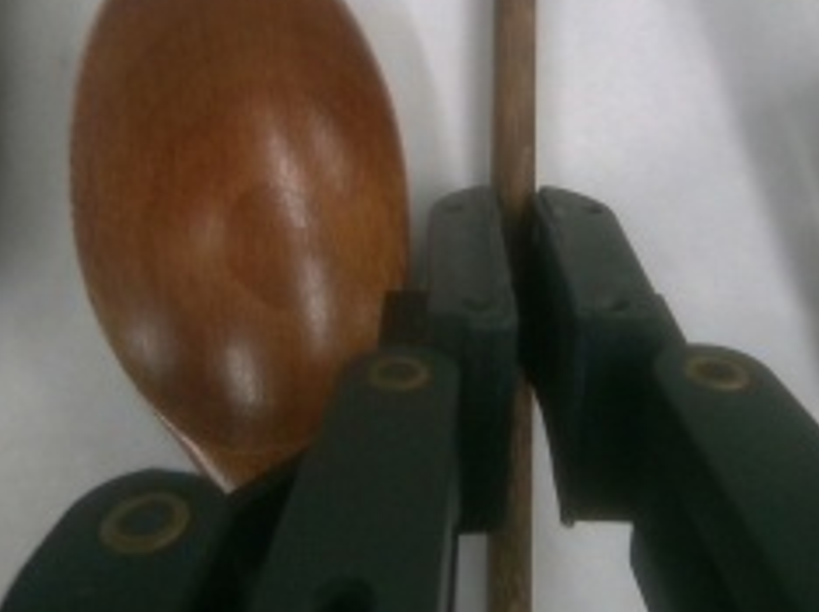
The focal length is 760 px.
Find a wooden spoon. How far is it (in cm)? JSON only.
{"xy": [239, 183], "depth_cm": 8.7}
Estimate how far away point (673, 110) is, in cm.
11.7
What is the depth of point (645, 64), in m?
0.12
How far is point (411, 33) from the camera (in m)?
0.11
